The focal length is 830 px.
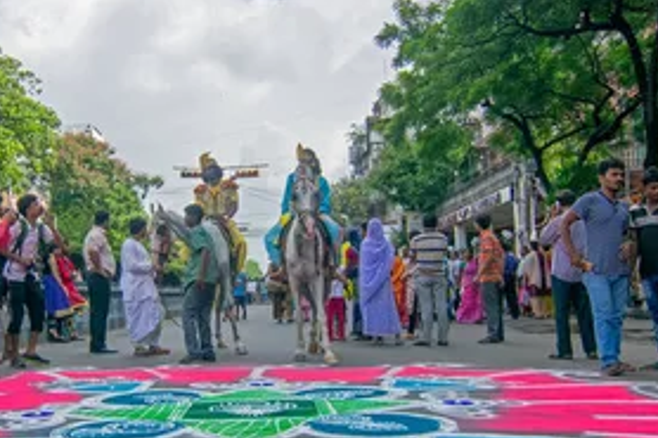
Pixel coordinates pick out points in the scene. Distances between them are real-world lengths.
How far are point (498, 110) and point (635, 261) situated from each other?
14125 mm

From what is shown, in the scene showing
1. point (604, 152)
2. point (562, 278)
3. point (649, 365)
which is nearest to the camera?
point (649, 365)

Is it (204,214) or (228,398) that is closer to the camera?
(228,398)

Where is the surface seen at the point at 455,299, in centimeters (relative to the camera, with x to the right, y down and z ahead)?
(344, 226, 2326)

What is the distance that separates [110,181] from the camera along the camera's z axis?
49470 mm

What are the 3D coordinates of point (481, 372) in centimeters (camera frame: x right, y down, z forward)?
(132, 136, 736)

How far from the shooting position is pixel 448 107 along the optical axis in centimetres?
2100

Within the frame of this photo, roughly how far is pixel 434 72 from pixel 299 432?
1587 cm

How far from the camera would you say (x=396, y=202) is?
144 ft

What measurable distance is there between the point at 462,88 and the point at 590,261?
1227 centimetres

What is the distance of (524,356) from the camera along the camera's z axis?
901cm

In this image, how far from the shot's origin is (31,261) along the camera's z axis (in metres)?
8.54

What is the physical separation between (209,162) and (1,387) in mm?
4592

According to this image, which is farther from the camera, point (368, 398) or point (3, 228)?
point (3, 228)

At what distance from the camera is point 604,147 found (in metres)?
24.4

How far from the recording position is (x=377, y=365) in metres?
8.13

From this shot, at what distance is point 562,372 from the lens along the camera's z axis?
7282 mm

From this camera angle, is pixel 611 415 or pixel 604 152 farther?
pixel 604 152

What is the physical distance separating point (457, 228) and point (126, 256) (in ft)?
104

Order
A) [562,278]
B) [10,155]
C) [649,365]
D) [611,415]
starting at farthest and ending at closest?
[10,155] > [562,278] > [649,365] > [611,415]

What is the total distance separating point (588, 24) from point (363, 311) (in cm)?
742

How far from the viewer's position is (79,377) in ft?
23.7

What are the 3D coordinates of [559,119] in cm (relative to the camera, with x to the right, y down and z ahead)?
(604, -258, 2306)
